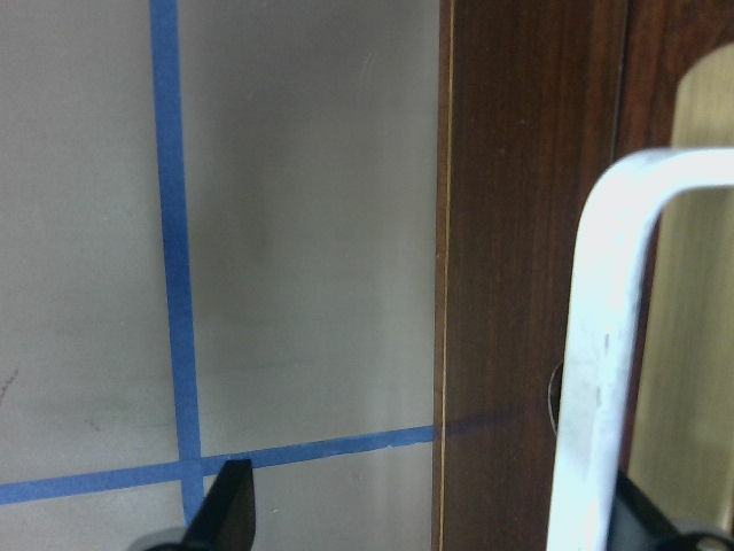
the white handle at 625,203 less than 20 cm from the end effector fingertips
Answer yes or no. yes
